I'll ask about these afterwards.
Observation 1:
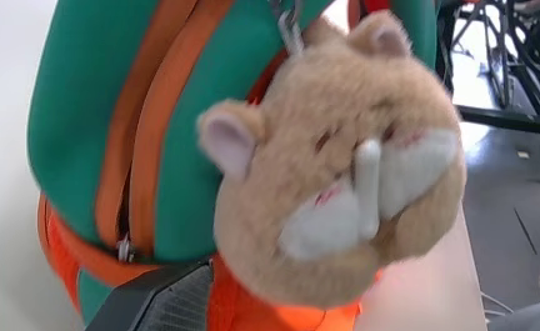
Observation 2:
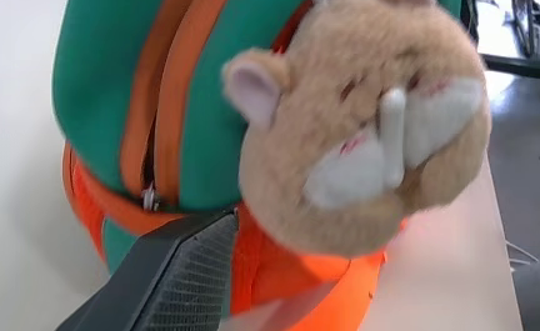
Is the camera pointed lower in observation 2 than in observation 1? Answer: yes
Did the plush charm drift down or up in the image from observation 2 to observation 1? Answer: down
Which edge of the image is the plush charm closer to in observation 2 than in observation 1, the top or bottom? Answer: top
